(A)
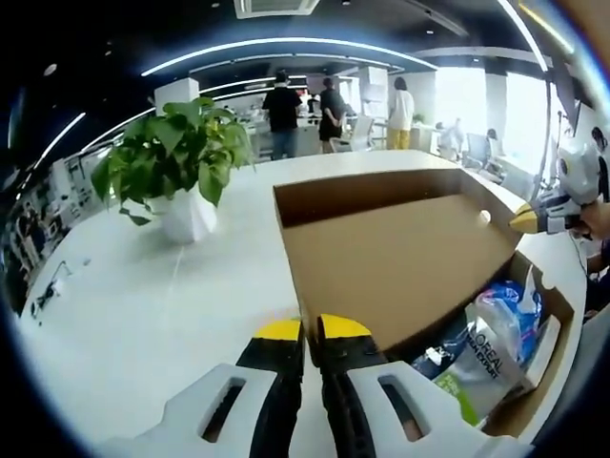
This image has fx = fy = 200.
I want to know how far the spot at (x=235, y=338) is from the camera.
21.3 cm

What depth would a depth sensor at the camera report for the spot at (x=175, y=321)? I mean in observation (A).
22.4 cm

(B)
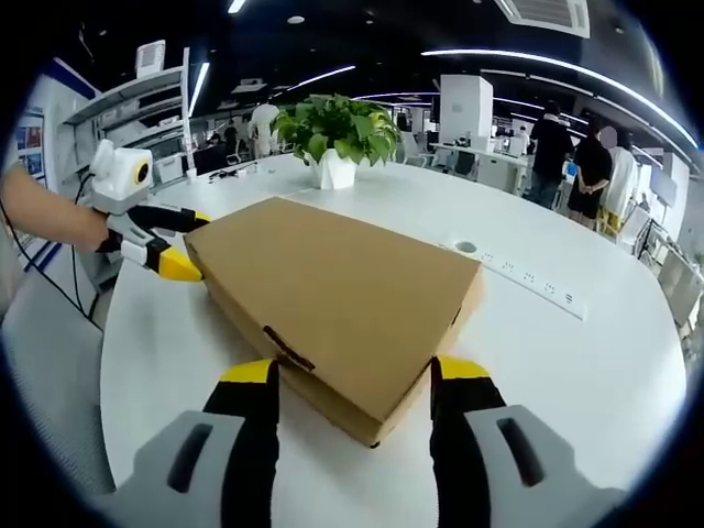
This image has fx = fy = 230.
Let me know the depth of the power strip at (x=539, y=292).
26.5 cm

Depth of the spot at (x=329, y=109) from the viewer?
51.1 cm

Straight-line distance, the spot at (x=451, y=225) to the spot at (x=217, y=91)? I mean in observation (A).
679.4 cm

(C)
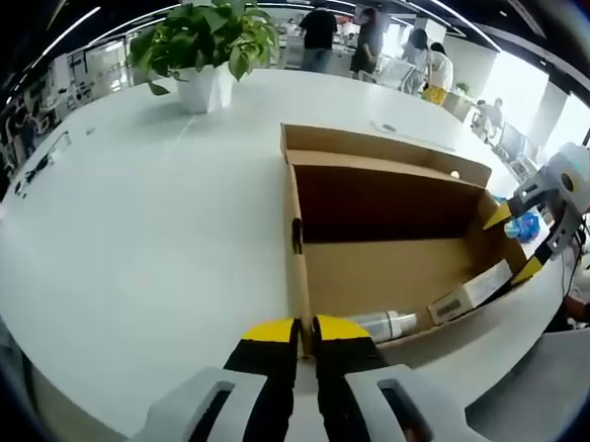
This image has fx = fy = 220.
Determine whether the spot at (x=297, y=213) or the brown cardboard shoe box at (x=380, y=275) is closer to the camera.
The spot at (x=297, y=213)

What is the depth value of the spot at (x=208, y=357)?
15.3 cm

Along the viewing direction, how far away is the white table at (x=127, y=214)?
23.9 cm

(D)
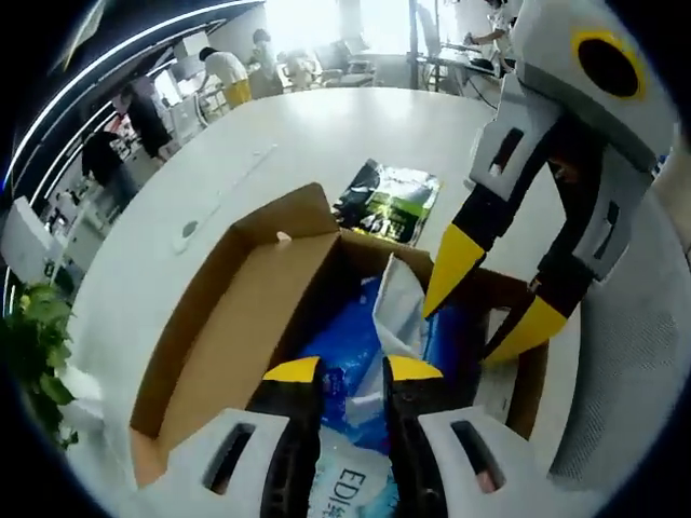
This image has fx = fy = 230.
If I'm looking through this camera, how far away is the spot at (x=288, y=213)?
17.9 cm

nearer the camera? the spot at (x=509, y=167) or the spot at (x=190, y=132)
The spot at (x=509, y=167)

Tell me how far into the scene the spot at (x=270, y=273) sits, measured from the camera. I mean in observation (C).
21.4 cm

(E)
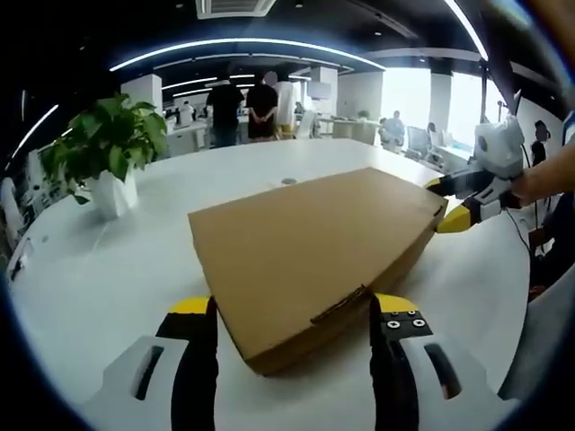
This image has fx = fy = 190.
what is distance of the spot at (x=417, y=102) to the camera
352.6 cm

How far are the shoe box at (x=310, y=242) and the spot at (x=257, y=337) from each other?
7.6 cm

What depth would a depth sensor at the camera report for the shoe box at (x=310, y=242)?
13.5 cm

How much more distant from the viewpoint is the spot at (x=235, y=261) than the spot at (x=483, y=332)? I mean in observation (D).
11.0 cm

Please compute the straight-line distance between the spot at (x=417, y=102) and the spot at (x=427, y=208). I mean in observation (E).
536.4 cm

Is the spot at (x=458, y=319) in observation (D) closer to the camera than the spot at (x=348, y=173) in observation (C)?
Yes

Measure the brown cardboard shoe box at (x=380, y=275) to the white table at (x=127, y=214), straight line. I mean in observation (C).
34.6 cm

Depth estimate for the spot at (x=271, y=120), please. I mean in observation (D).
55.5 cm

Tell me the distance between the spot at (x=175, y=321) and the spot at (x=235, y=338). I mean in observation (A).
10.7 cm

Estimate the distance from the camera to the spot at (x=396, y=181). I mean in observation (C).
20.0 cm

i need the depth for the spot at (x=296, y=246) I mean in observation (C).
13.9 cm

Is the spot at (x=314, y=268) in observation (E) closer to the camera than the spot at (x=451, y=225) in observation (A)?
Yes

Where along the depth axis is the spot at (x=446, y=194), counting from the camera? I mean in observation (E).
22.1 cm

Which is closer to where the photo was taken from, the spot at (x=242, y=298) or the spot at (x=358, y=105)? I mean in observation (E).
The spot at (x=242, y=298)

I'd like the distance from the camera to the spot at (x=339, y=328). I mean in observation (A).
9.0 cm

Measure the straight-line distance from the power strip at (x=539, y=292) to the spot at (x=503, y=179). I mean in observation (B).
278.8 cm

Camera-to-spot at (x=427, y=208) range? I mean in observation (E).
17.6 cm

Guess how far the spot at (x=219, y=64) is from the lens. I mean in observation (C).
34.8 cm

